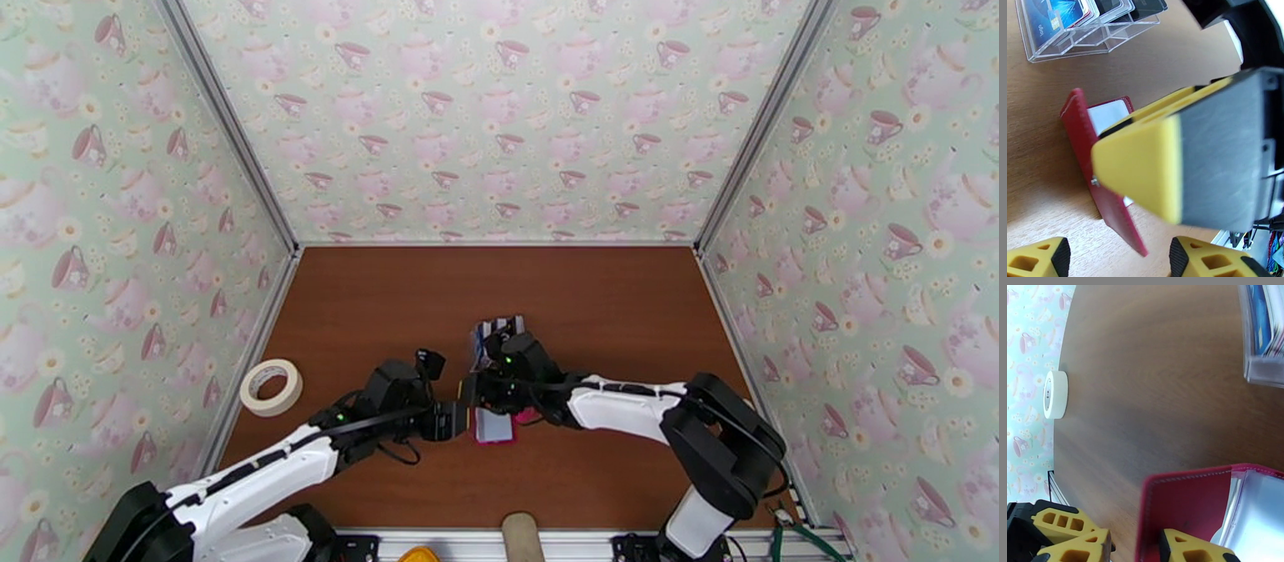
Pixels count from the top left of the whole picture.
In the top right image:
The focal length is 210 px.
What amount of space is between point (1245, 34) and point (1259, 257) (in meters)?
0.678

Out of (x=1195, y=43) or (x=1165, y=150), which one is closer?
(x=1165, y=150)

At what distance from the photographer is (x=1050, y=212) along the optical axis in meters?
0.145

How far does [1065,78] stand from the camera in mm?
171

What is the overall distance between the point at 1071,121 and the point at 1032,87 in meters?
0.053

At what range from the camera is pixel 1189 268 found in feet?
0.215

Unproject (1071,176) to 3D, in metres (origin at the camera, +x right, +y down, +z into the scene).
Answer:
(-0.061, 0.032, 0.163)

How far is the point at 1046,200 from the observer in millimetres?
145

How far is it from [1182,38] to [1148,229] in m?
0.297

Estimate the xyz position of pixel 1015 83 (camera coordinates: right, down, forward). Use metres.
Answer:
(-0.104, -0.046, 0.138)

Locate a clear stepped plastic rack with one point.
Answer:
[1073, 44]

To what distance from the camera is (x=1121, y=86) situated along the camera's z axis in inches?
8.35

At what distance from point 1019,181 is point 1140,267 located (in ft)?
0.513

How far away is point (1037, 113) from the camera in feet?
0.491

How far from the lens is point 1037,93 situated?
151 millimetres

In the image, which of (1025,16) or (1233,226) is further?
(1025,16)

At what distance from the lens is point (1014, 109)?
0.136 metres

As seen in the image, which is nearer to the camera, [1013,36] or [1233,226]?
[1233,226]

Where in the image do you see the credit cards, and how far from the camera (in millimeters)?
(1059, 9), 130 millimeters
